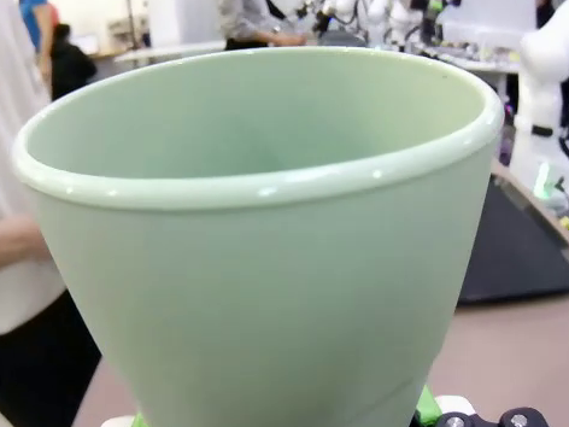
- real distance the spot at (x=152, y=30) to the spot at (x=16, y=416) (millimeters): 3789
- lens-to-spot at (x=113, y=25) distance (millimeters): 4234
- the spot at (x=16, y=416) vs the spot at (x=205, y=173) nearer: spot at (x=205, y=173)
- the spot at (x=152, y=30) depth estimate (millimeters): 3685
- the spot at (x=88, y=29) distance from lens (millimeters): 4266
